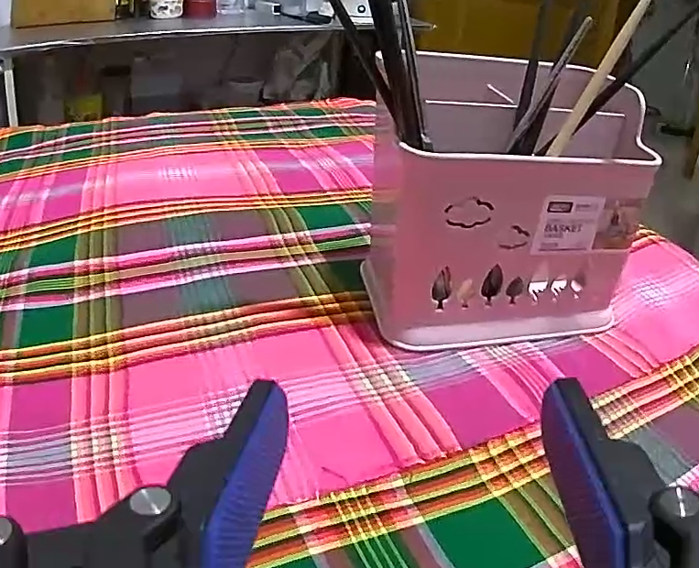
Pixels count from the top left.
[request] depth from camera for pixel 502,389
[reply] The estimated depth of pixel 502,389 from the camera is 0.269m.
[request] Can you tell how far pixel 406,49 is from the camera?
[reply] In camera coordinates, pixel 406,49 has a depth of 0.234m.
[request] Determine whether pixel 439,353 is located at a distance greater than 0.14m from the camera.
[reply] yes
